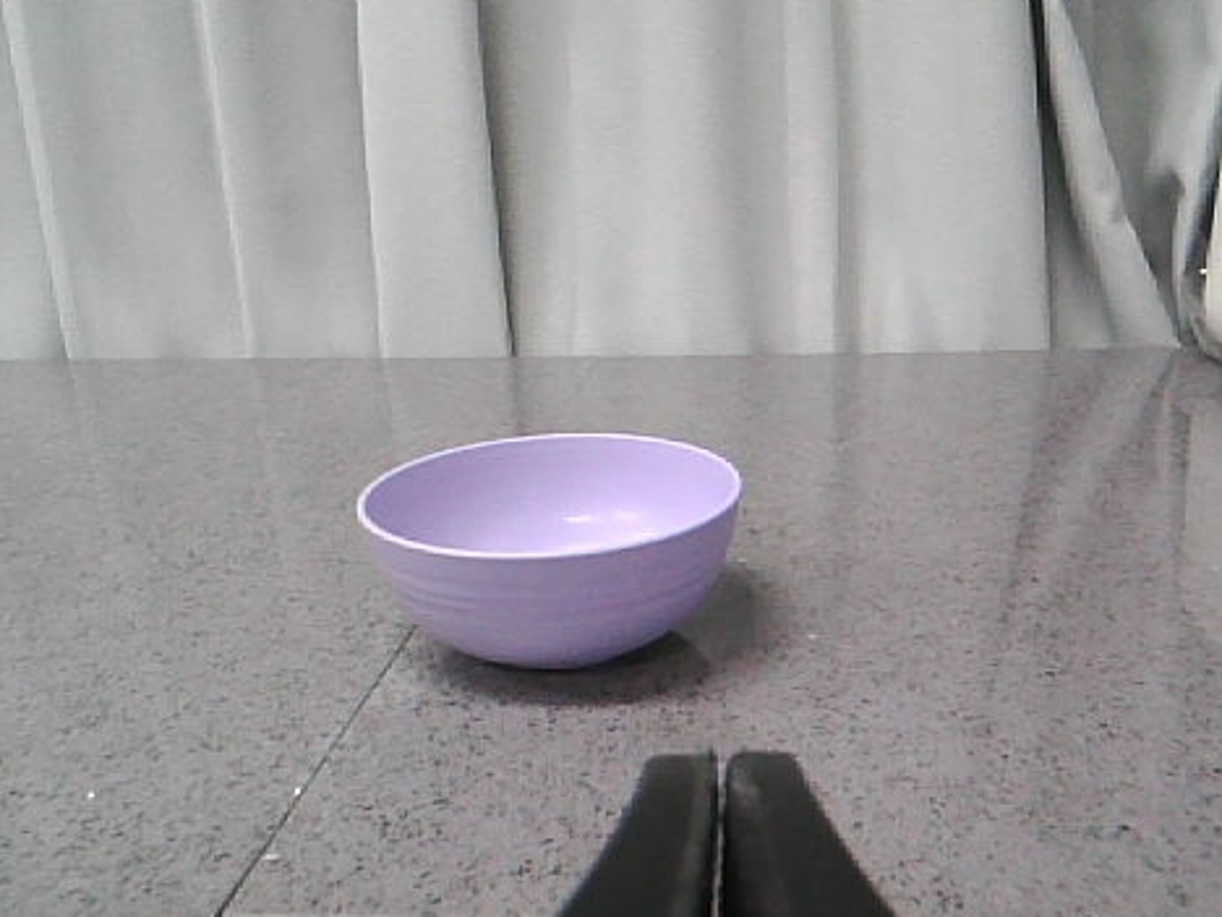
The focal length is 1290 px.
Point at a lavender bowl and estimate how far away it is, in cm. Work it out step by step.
Position in the image: (492, 581)
Edges: (374, 551), (724, 551)
Apparent size = 724 - 374 = 350 px
Physical size ~ 11.4 cm
Distance = focal length * physical size / apparent size = 1290 * 11.4 / 350 = 42.0 cm
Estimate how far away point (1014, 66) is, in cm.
84.6
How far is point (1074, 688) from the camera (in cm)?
42.9
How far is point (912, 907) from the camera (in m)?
0.323
